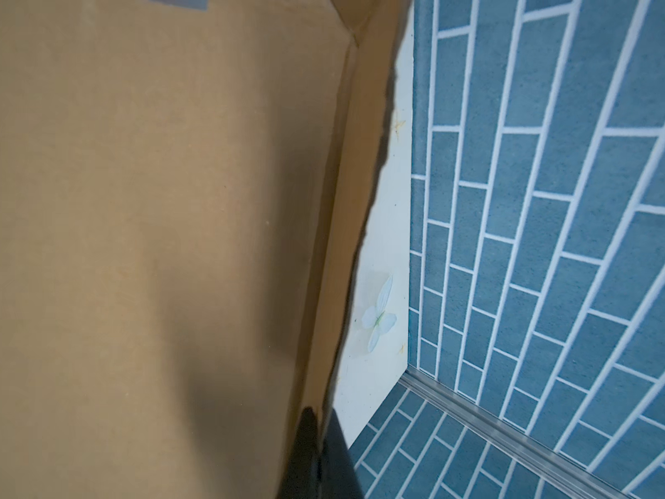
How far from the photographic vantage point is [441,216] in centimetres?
43.1

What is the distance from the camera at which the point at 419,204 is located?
0.447 m

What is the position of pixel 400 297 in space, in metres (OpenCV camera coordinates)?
(0.113, 0.077, 0.475)

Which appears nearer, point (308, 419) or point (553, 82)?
point (308, 419)

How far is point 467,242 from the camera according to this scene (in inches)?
16.54

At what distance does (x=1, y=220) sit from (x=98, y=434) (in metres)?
0.089

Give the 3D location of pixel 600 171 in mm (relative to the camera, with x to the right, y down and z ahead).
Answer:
(261, -71, 294)

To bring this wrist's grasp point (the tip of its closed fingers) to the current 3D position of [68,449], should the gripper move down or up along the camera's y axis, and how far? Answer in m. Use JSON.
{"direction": "down", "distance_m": 0.025}

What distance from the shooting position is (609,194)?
29.7 cm

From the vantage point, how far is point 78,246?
0.324ft

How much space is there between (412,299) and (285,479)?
0.513 m

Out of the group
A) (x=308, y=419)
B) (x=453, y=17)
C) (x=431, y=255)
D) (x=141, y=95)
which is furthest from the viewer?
(x=431, y=255)

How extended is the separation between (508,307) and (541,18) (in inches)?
12.55

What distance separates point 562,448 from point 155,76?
685mm

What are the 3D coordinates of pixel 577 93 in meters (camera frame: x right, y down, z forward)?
(0.226, -0.135, 0.281)

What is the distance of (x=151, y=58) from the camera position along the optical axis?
10.4 cm

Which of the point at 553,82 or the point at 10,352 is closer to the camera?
the point at 10,352

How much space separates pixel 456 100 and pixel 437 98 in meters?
0.023

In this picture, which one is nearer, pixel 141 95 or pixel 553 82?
pixel 141 95

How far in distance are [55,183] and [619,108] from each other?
40.1 centimetres

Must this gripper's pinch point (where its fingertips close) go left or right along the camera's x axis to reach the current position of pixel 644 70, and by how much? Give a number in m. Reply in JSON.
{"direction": "right", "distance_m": 0.258}

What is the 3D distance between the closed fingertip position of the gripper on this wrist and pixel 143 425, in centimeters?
9.0

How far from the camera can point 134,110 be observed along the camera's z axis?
0.102 meters

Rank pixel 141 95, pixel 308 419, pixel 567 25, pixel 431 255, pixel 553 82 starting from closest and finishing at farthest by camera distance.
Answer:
pixel 308 419, pixel 141 95, pixel 567 25, pixel 553 82, pixel 431 255

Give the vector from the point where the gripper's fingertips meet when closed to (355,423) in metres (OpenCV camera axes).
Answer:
(0.045, 0.227, 0.384)

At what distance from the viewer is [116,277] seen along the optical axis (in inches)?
4.18

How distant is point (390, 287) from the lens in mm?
435
